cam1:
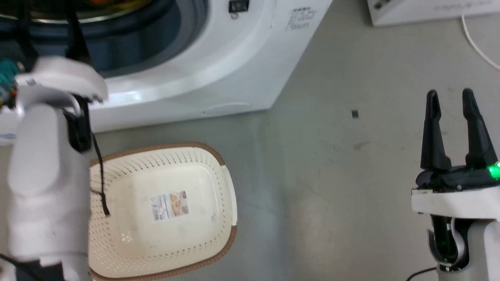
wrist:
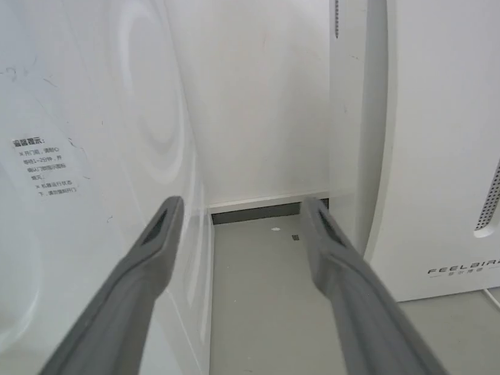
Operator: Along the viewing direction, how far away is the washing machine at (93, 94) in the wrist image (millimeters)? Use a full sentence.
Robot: The distance between the lens and the washing machine at (93, 94) in the wrist image is 230 mm.
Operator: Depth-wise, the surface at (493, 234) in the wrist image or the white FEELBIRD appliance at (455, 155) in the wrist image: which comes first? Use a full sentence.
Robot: For the surface at (493, 234) in the wrist image versus the white FEELBIRD appliance at (455, 155) in the wrist image, closer to the camera is the white FEELBIRD appliance at (455, 155) in the wrist image.
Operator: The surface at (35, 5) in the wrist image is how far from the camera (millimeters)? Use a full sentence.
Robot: From where the picture was taken, the surface at (35, 5) in the wrist image is about 168 mm away.
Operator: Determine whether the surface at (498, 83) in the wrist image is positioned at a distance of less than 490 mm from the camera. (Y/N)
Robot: Y.
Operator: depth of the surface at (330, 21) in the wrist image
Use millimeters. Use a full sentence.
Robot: The surface at (330, 21) in the wrist image has a depth from the camera of 477 mm.
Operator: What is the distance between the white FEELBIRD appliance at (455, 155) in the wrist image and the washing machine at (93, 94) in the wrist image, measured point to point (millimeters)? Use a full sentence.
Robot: Measured point to point, the white FEELBIRD appliance at (455, 155) in the wrist image and the washing machine at (93, 94) in the wrist image are 441 mm apart.
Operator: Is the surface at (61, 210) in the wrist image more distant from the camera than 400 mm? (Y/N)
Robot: N.
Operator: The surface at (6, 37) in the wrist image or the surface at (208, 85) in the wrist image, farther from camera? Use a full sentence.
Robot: Of the pair the surface at (6, 37) in the wrist image and the surface at (208, 85) in the wrist image, the one farther out is the surface at (208, 85) in the wrist image.
